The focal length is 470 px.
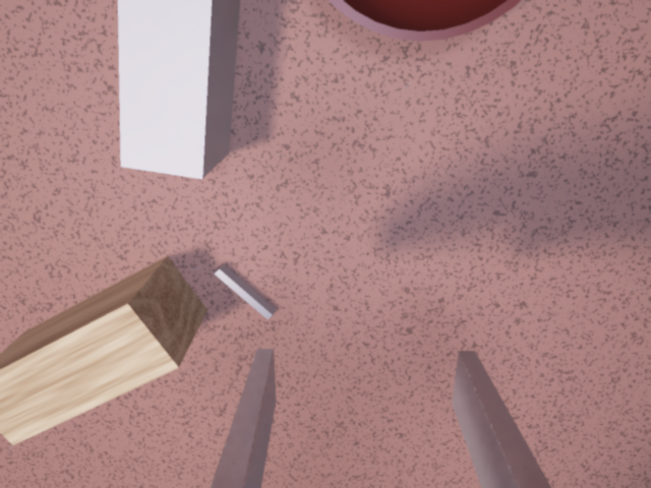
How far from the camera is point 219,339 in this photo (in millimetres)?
246

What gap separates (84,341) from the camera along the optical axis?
0.630 ft

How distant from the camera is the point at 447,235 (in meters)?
0.221

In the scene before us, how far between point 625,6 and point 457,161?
0.277 feet

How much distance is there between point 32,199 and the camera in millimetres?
219

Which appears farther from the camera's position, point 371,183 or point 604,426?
point 604,426

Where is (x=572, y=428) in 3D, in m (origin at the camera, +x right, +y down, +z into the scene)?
(0.138, 0.103, 0.263)

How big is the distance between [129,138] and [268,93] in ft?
0.205

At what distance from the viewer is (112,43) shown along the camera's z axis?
0.192 metres

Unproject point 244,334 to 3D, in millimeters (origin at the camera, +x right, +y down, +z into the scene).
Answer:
(-42, 47, 245)

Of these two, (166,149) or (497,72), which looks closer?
(166,149)

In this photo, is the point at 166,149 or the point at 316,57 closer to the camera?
the point at 166,149

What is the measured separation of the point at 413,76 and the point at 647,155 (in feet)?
0.355

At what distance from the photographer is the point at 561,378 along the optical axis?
9.85 inches

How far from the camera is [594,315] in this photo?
235mm

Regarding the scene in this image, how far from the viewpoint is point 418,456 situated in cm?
27.4

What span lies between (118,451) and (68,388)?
9.9cm
